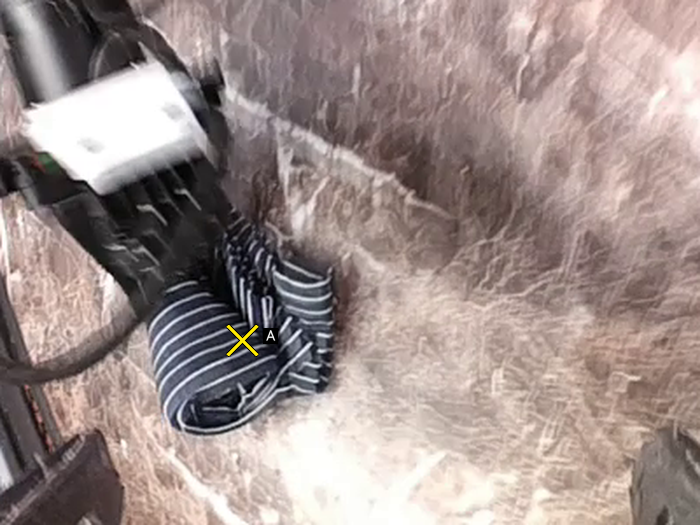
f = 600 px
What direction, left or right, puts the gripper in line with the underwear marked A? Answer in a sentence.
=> To reach the underwear marked A, the hand has to go left.
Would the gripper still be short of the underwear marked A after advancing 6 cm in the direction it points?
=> Yes.
